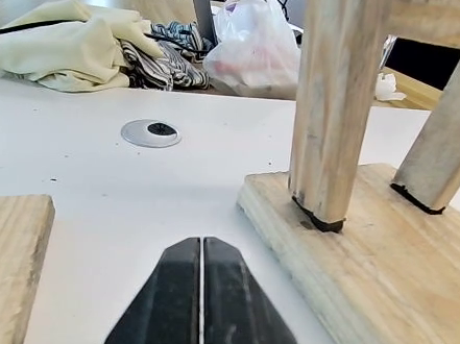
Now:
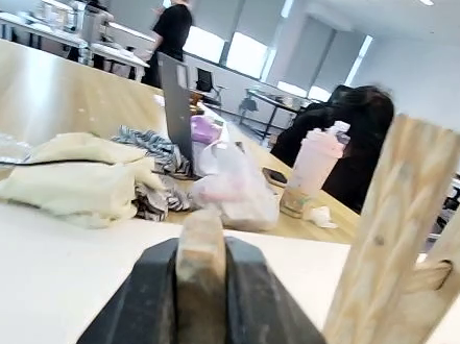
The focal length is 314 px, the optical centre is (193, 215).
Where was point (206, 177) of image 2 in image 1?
[221, 44]
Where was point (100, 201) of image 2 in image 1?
[71, 56]
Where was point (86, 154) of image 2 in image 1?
[60, 14]
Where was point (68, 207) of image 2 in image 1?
[39, 68]
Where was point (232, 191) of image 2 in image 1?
[253, 55]
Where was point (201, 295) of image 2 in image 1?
moved
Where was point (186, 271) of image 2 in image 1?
moved
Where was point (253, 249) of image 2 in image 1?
on the gripper
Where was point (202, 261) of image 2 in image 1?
moved
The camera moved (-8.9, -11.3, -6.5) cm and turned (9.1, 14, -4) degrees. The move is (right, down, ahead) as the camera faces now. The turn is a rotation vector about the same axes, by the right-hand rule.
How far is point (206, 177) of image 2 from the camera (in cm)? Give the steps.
In image 1: (221, 44)
Lens distortion: small
With the camera's turn undone = (221, 44) rotated by (-9.1, -14, 4) degrees = (154, 103)
Parallax in y = 103 - 177 = -74 px
Pixels from centre = 103 - 215 = -112 px
Depth = (focal length * move down - pixels from centre * move ahead) / parallax = (314 * (-11.3) - (-112) * (-6.5)) / (-74) = (-3548.2 - 728) / (-74) = -4276.2 / (-74) = 57.8 cm
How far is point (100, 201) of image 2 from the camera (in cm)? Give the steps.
In image 1: (71, 56)
Lens distortion: small
With the camera's turn undone = (71, 56) rotated by (-9.1, -14, 4) degrees = (-4, 88)
Parallax in y = 88 - 201 = -113 px
Pixels from centre = 88 - 215 = -127 px
Depth = (focal length * move down - pixels from centre * move ahead) / parallax = (314 * (-11.3) - (-127) * (-6.5)) / (-113) = (-3548.2 - 825.5) / (-113) = -4373.7 / (-113) = 38.7 cm
